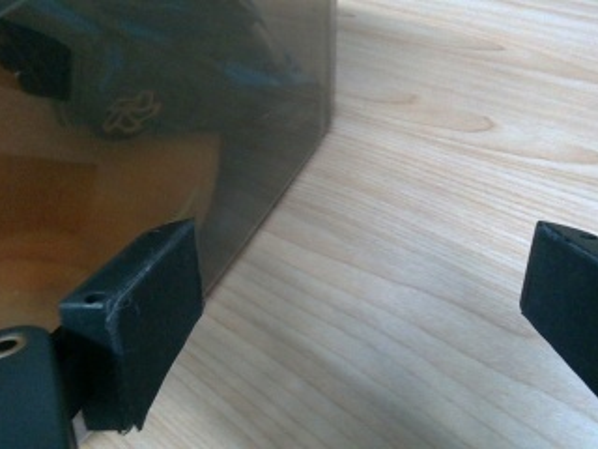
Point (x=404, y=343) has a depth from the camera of 14.2 cm.
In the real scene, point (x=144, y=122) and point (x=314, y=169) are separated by 9.4 cm, point to point.
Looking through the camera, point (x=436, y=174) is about 18.2 cm away.
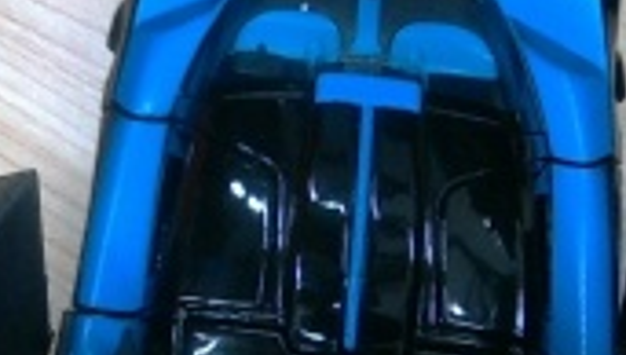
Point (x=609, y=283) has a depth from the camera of 8.1 cm.
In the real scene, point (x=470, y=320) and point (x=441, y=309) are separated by 0.3 cm, point to point.
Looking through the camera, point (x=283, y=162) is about 8.0 cm away.
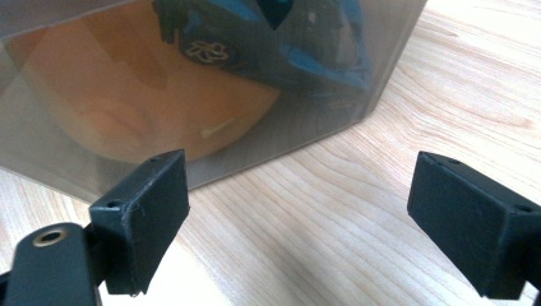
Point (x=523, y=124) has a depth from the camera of 17.3 cm.
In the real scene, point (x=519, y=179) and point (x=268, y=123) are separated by 14.4 cm, point to point.
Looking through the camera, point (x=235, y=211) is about 16.1 cm away.
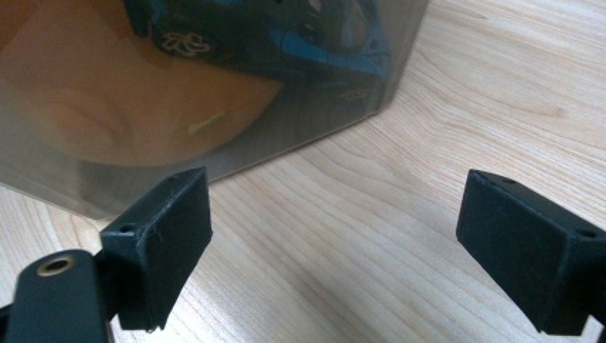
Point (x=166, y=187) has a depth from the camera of 8.2 cm.
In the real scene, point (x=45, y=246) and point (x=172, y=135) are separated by 10.3 cm, point to point.
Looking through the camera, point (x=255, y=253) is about 14.8 cm away.
